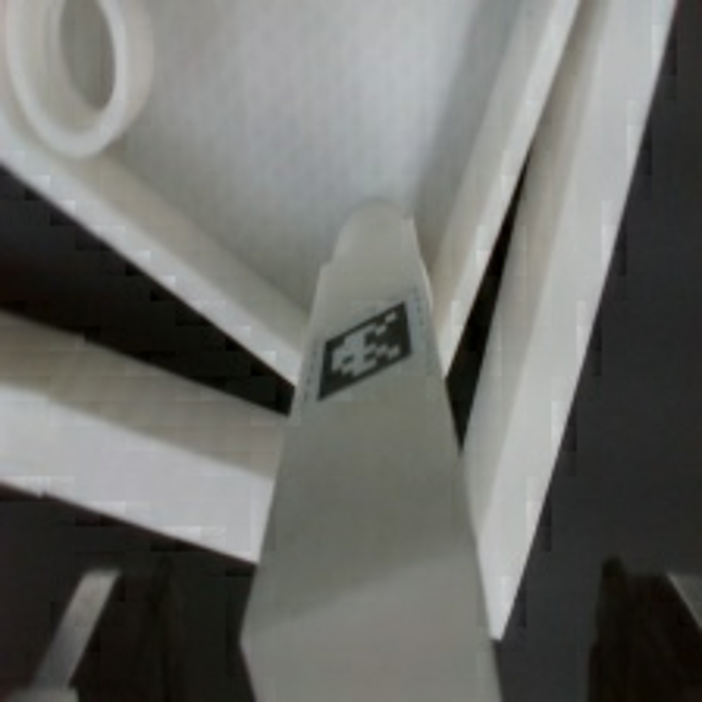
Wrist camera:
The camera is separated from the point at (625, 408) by 21.6 cm.
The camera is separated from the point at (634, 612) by 7.6 cm.
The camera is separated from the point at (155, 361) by 19.1 cm.
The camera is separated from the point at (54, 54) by 15.6 cm.
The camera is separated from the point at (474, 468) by 20.3 cm.
